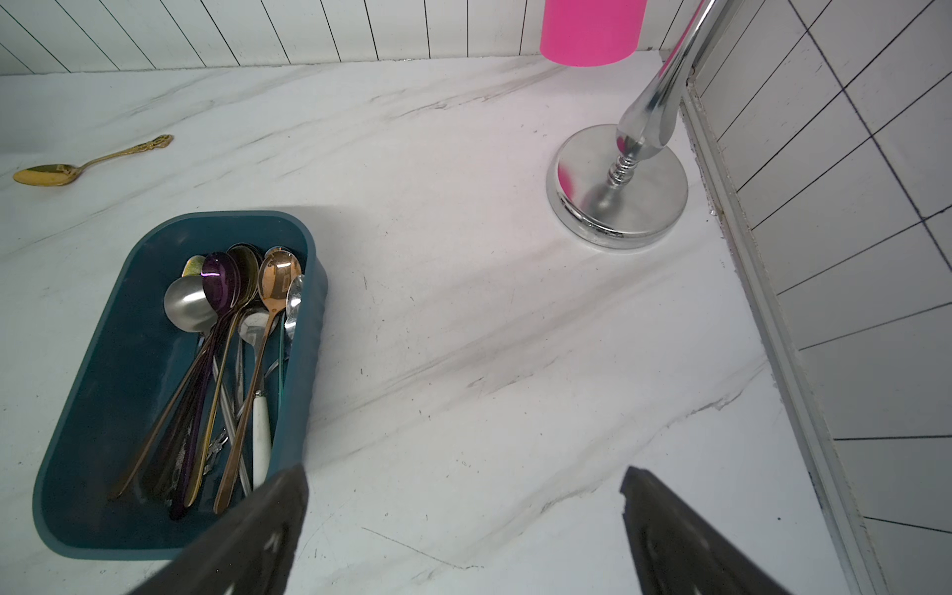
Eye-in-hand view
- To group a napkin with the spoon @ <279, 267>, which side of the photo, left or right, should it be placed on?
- left
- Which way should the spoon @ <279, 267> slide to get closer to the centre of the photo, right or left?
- right
